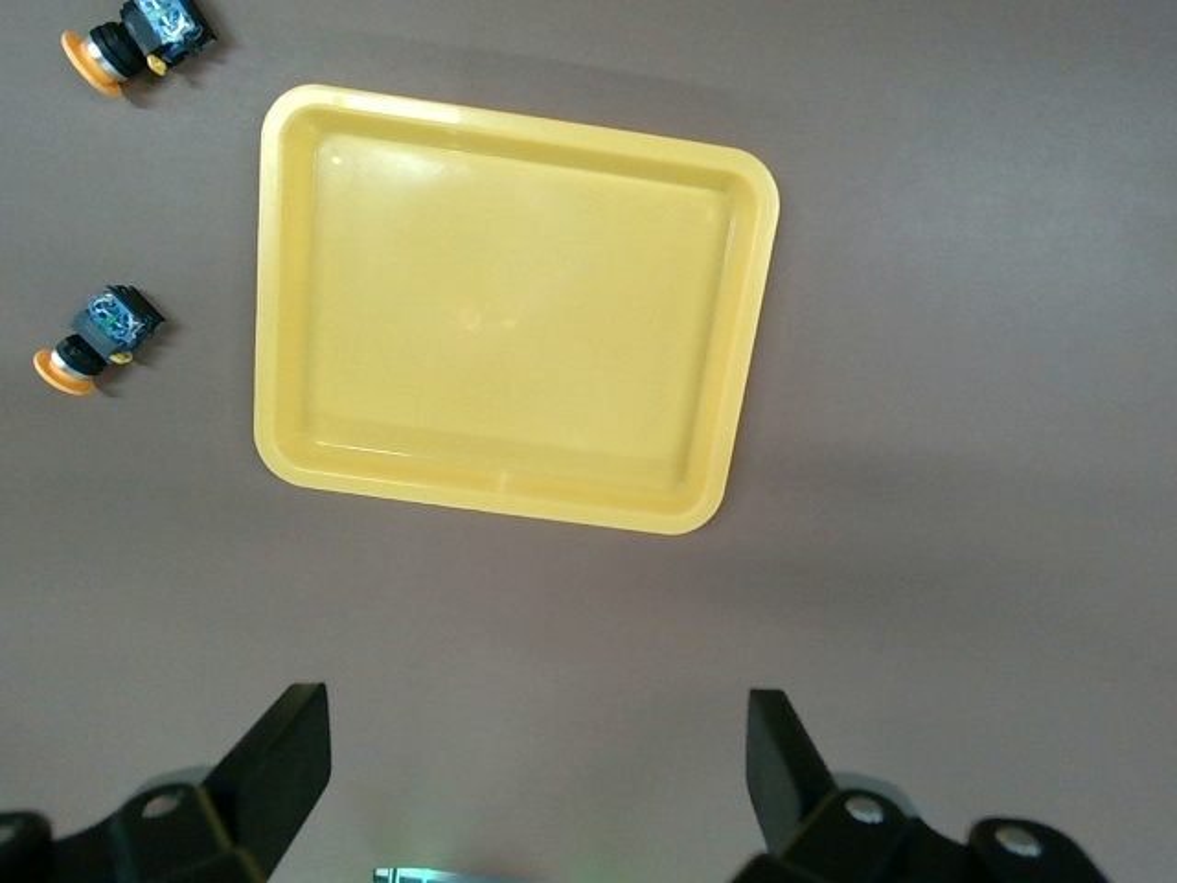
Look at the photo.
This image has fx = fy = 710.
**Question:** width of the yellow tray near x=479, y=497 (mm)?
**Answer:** Close to 338 millimetres.

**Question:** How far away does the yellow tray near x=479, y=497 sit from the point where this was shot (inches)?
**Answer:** I'd say 20.1 inches.

